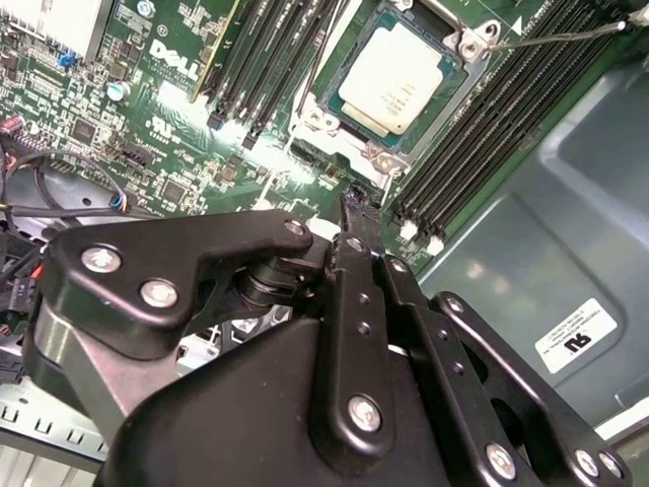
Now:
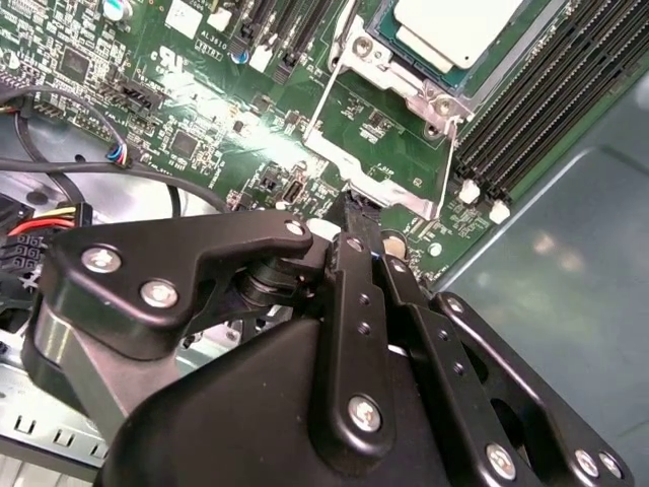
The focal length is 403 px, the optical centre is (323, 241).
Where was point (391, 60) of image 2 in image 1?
[339, 127]
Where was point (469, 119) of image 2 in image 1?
[406, 171]
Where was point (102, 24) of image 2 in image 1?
[106, 101]
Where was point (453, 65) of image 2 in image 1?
[389, 131]
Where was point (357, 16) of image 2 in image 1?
[310, 93]
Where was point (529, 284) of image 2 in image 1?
hidden
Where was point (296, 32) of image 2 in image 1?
[262, 106]
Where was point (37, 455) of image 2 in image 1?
[50, 450]
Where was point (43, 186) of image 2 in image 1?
[55, 222]
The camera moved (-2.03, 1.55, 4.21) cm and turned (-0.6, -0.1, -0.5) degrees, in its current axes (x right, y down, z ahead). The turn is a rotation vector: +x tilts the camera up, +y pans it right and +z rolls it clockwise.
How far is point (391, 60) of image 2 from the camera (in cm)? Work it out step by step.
In image 1: (339, 127)
Lens distortion: small
With the camera's turn undone = (339, 127) rotated by (0.6, 0.1, 0.5) degrees = (341, 123)
Disparity in y = 123 - 60 = 63 px
Pixels from centre = 123 - 241 = -118 px
Depth = (focal length * move down - pixels from centre * move ahead) / disparity = (403 * 1.55 - (-118) * 4.21) / 63 = (624.65 - (-496.78)) / 63 = 1121.43 / 63 = 17.8 cm
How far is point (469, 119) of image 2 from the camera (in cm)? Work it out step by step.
In image 1: (406, 171)
Lens distortion: small
With the camera's turn undone = (406, 171) rotated by (0.6, 0.1, 0.5) degrees = (408, 167)
Disparity in x = 408 - 469 = -61 px
Pixels from centre = 408 - 323 = 85 px
Depth = (focal length * move right - pixels from centre * move ahead) / disparity = (403 * (-2.03) - 85 * 4.21) / (-61) = (-818.09 - 357.85) / (-61) = -1175.94 / (-61) = 19.3 cm
